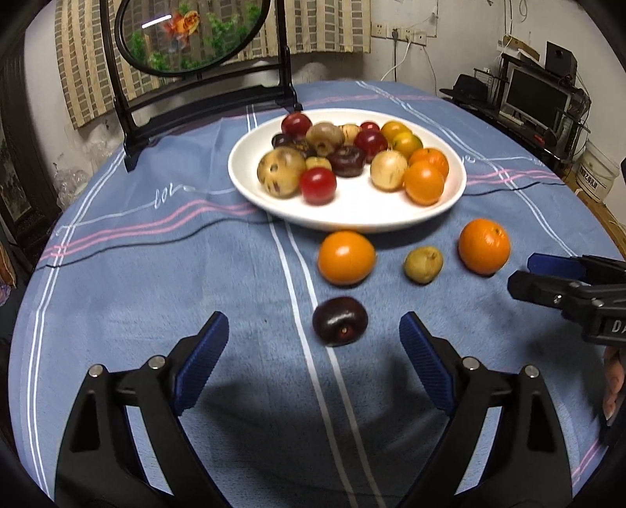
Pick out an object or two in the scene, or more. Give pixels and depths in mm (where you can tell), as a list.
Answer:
- framed round panel (187, 35)
- plum (340, 320): 125 mm
- tangerine (484, 246): 143 mm
- small fruit (423, 264): 147 mm
- plate (250, 187)

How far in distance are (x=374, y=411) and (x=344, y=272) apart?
0.286 ft

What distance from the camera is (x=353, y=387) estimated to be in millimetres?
117

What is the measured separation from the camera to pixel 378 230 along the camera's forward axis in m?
0.17

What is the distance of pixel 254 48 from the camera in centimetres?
73.5

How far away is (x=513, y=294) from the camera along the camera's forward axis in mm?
110

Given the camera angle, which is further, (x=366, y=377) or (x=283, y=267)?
(x=283, y=267)

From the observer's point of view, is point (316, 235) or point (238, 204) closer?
point (316, 235)

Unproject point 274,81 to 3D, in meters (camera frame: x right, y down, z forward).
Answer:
(-0.172, -0.752, 0.893)

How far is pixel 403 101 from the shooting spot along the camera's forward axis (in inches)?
16.76

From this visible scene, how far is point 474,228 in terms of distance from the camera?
15.3cm

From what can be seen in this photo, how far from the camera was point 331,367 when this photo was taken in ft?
0.41

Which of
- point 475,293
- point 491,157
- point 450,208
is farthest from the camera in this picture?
point 491,157

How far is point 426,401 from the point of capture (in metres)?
0.11

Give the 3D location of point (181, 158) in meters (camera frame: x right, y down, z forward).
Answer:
(-0.197, -0.134, 0.305)

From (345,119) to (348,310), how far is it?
0.953ft

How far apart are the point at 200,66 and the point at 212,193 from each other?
0.30 m

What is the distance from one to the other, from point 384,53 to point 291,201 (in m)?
1.18
